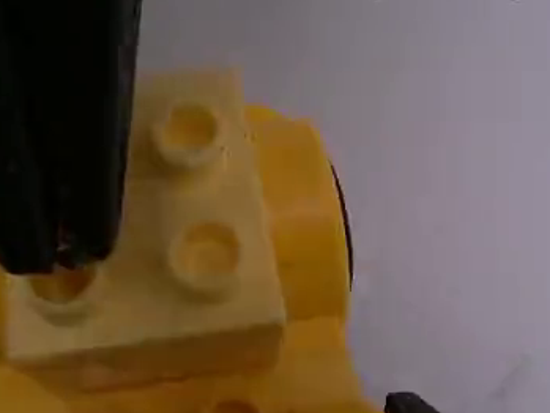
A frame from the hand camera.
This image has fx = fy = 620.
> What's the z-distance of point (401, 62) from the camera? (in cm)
The depth is 14.5 cm.
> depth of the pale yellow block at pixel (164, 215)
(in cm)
That's 7.3 cm.
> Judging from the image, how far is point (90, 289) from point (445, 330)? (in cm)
Close to 6.8 cm.
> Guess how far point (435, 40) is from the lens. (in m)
Looks like 0.149 m.
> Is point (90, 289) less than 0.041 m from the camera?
No.
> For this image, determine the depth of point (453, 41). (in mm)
I'd estimate 149 mm.
